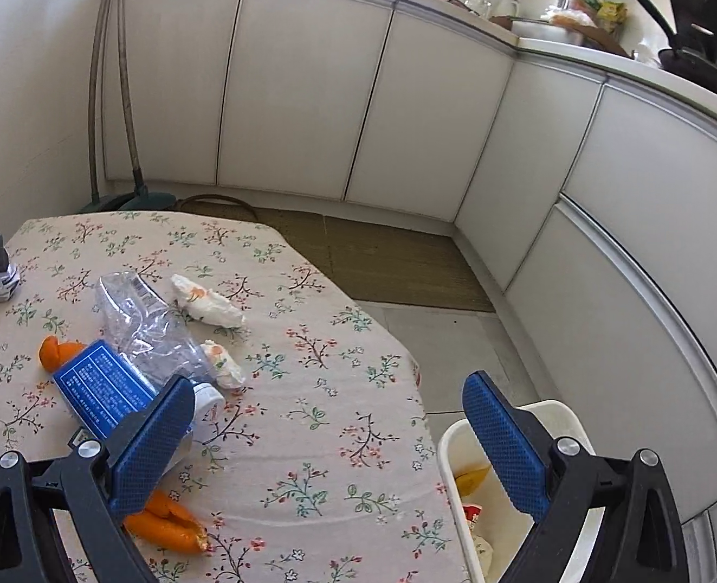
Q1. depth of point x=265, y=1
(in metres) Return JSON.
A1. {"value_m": 0.581}

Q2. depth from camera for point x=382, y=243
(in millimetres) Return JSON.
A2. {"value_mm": 1048}

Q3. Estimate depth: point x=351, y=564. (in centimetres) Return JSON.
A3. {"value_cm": 18.4}

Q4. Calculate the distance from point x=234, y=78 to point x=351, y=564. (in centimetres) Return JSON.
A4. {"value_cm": 97.9}

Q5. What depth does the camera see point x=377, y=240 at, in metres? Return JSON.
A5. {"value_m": 1.054}

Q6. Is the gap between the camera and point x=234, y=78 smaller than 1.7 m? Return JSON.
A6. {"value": true}

